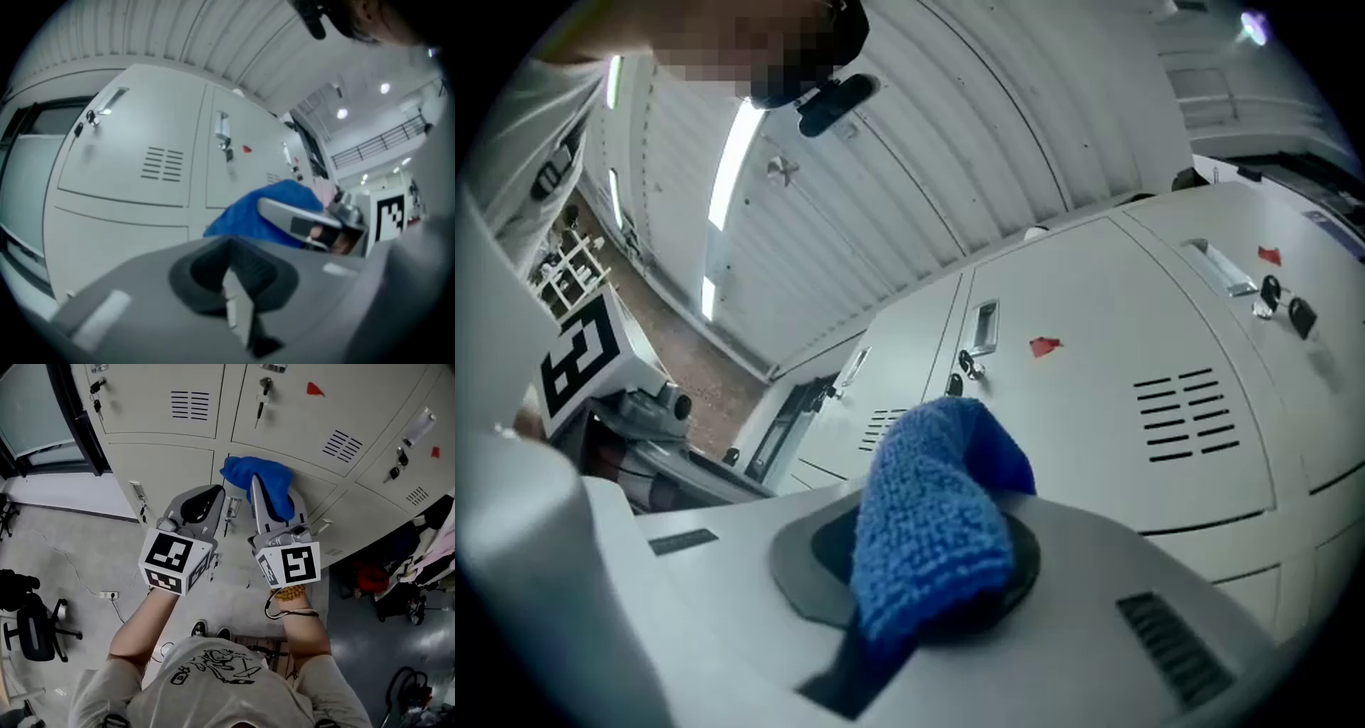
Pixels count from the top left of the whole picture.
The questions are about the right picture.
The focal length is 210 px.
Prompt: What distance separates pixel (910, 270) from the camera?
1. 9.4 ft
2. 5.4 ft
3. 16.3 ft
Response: 2

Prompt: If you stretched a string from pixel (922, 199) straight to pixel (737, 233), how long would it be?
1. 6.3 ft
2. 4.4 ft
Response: 1

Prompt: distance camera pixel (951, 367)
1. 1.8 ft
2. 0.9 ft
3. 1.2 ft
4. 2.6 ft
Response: 2

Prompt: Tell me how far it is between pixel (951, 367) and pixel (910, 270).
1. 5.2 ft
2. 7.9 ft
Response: 1

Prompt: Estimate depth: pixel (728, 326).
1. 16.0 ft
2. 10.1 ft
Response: 2

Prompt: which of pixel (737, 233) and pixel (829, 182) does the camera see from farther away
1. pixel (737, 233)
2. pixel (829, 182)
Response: 1

